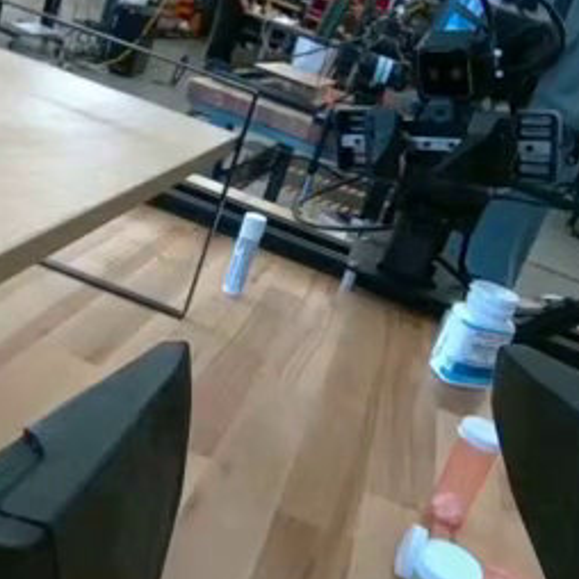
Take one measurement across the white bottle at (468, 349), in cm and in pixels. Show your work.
True size ≈ 8.8 cm
Endpoints: (451, 384), (499, 288)
Size in pixels = sqrt((499 - 451)^2 + (384 - 288)^2) = 107 px
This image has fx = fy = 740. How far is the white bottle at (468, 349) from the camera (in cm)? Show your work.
Depth = focal length * true size / size in pixels = 740 * 8.8 / 107 = 60.9 cm
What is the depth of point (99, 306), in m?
0.530
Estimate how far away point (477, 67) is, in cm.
56.1
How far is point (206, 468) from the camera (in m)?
0.399
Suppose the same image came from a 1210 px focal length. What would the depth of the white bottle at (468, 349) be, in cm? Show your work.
Depth = focal length * true size / size in pixels = 1210 * 8.8 / 107 = 99.5 cm
